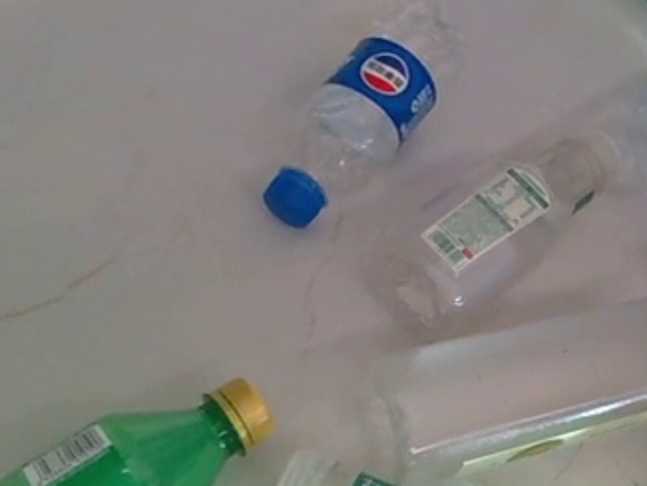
From this vantage point, how far off is point [150, 136]?
Answer:
18.2 inches.
From this vantage point, how far off is point [154, 96]?
Answer:
18.8 inches.
From this vantage point, how far off is point [546, 419]?
Answer:
13.5 inches.
From this vantage point, how far off is point [168, 84]?
Answer:
19.1 inches.
From this vantage point, how far off is point [646, 128]?
Answer:
17.7 inches.
From this vantage point, how far off is point [532, 102]?
Answer:
20.3 inches.
